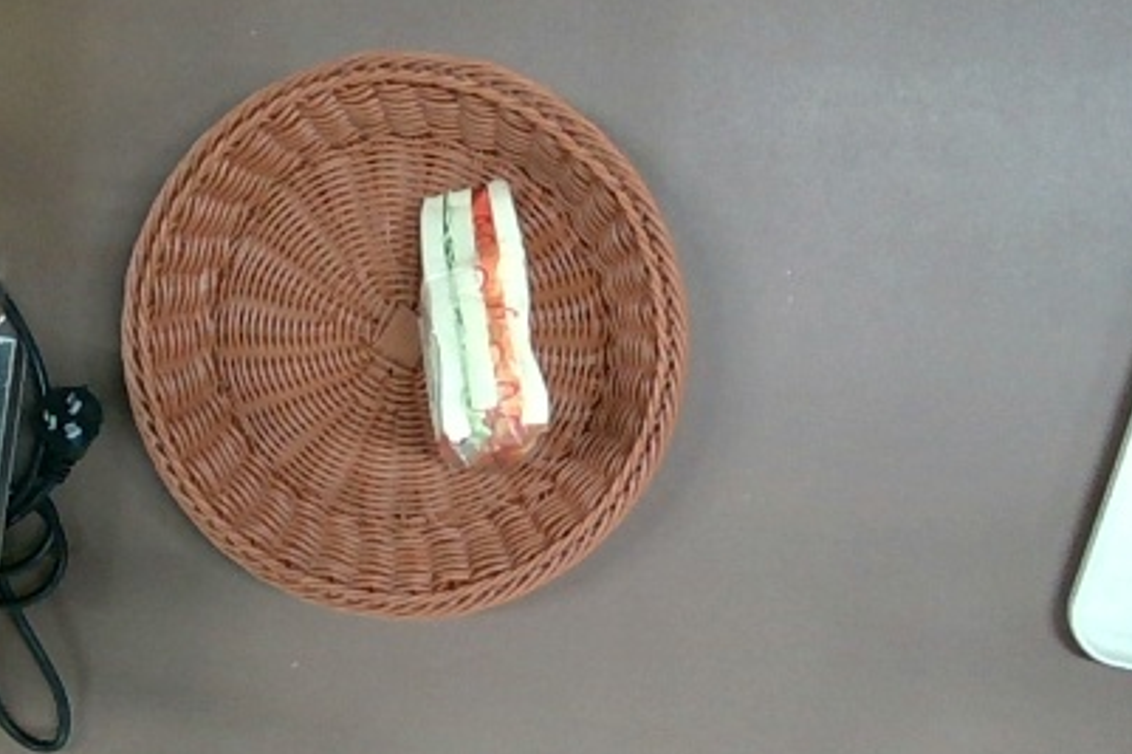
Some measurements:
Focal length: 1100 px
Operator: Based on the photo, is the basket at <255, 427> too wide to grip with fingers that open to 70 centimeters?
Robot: no
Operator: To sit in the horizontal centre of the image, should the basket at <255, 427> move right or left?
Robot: right
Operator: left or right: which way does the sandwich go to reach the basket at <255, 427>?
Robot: left
